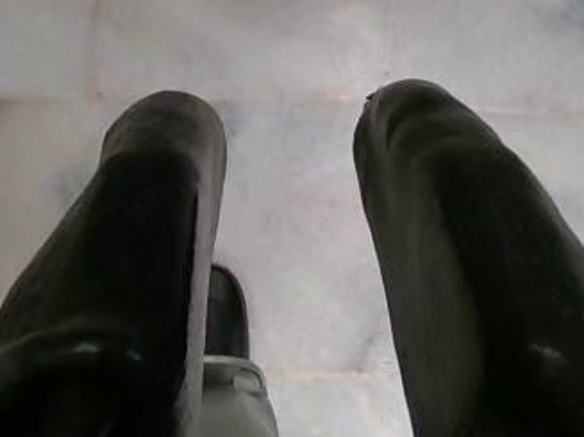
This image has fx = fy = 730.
**Question:** I'd like the distance from the camera to the surface at (50, 107). Round it. Don't use digits.
**Answer:** sixty-six centimetres

**Question:** Report the depth value at the surface at (288, 248). Round it. Don't use digits.
**Answer:** sixty-seven centimetres

**Question:** Determine whether the surface at (250, 0) is located at a distance greater than 40 centimetres from the camera.
**Answer:** yes

**Question:** What is the depth value of the surface at (325, 63)? Round it. Don't use digits.
**Answer:** sixty-seven centimetres

